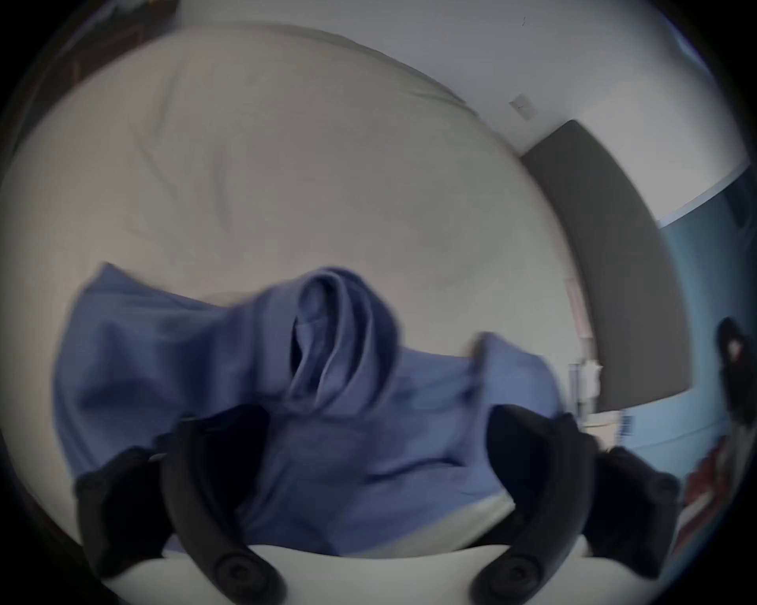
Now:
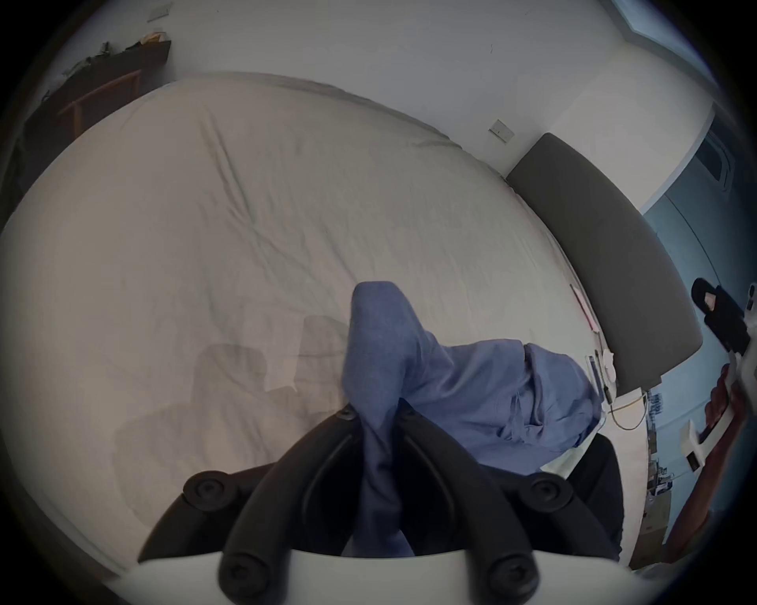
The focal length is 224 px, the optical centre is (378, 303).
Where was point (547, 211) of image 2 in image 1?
[559, 199]
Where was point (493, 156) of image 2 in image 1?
[511, 131]
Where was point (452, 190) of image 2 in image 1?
[437, 137]
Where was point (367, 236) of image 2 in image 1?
[265, 155]
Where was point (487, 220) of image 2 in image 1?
[476, 177]
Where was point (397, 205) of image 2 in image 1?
[337, 130]
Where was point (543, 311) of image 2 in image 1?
[526, 298]
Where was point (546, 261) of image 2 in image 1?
[546, 246]
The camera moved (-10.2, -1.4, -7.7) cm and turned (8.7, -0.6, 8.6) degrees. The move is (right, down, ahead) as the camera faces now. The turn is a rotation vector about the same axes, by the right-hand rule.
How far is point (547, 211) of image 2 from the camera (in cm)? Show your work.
In image 1: (559, 199)
Lens distortion: too large to triangulate
Estimated depth ≈ 97.9 cm
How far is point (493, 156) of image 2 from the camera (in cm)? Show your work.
In image 1: (511, 131)
Lens distortion: too large to triangulate
Estimated depth ≈ 115.4 cm
